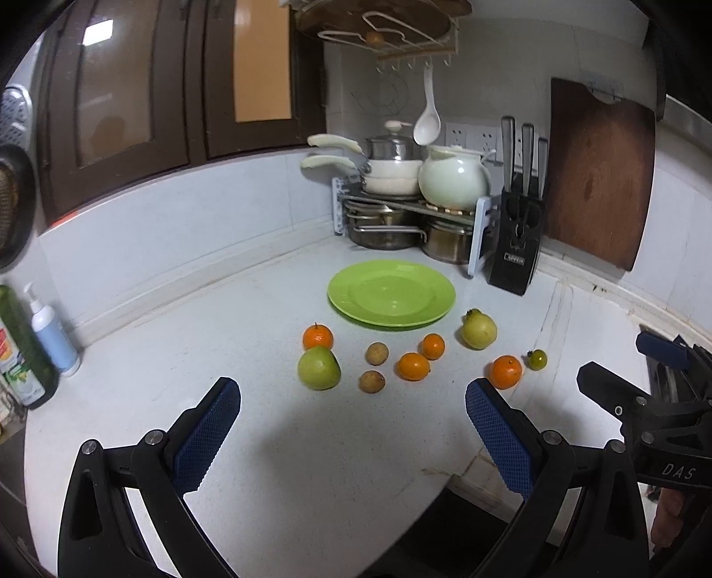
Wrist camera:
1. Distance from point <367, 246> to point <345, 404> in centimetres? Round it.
approx. 46 centimetres
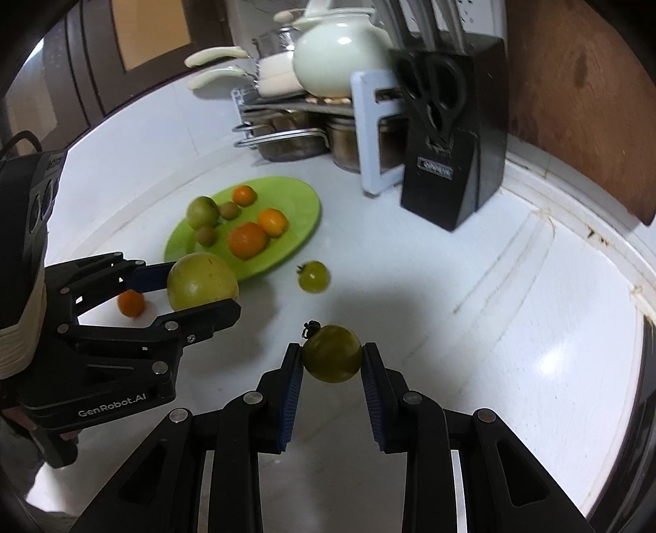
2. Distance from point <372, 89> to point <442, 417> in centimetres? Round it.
approx. 28 centimetres
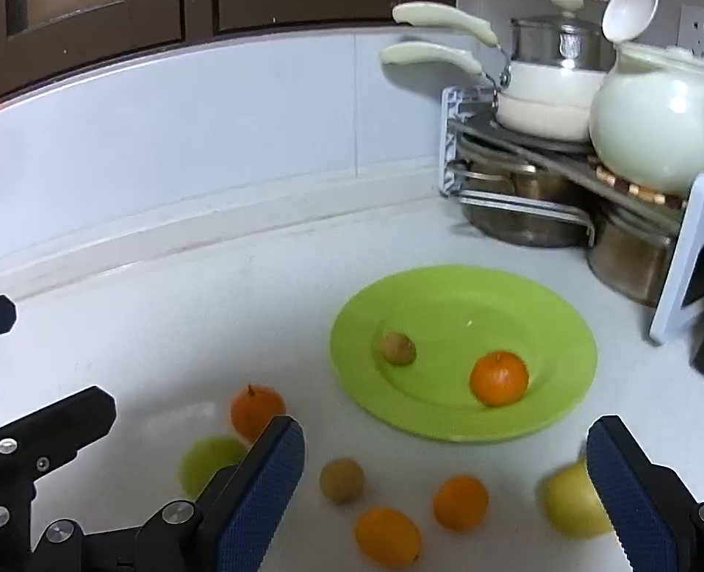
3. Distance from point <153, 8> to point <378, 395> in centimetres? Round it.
approx. 55 centimetres
